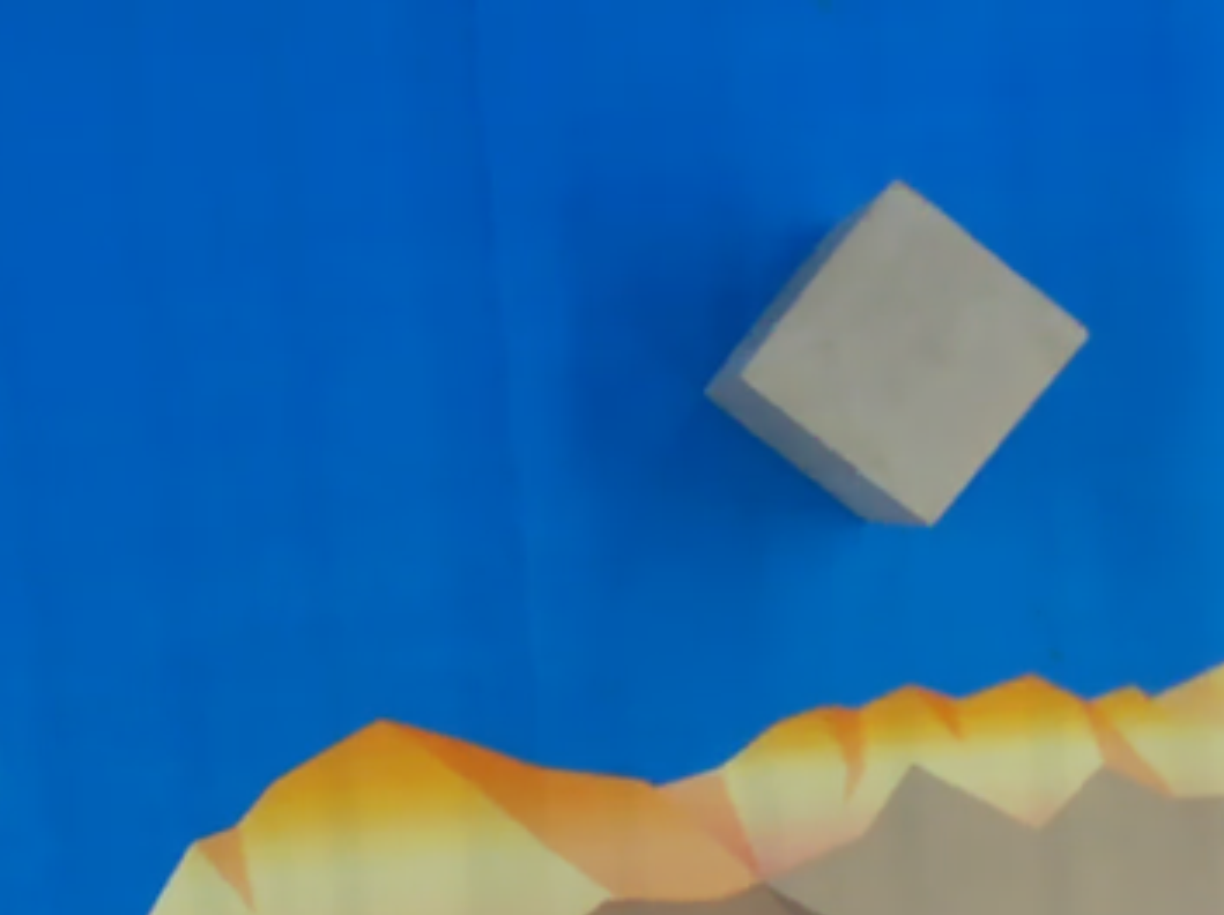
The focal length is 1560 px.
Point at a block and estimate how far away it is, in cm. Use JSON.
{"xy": [899, 355], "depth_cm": 37.4}
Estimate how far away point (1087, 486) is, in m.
0.434
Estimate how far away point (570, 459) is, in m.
0.438
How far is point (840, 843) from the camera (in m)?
0.445
